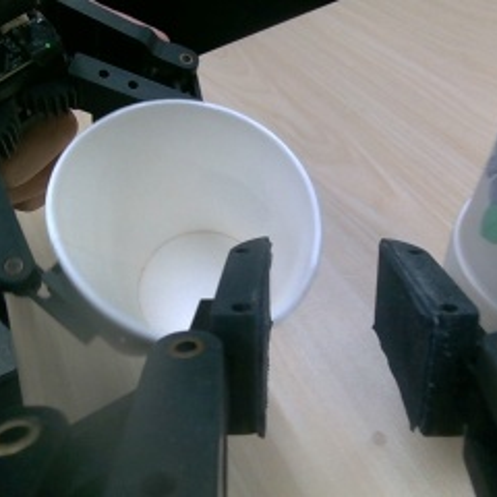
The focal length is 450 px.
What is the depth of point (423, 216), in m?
0.292
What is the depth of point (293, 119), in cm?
37.6
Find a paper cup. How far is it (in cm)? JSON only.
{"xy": [181, 181], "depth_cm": 15.4}
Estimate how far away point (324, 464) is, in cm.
20.6
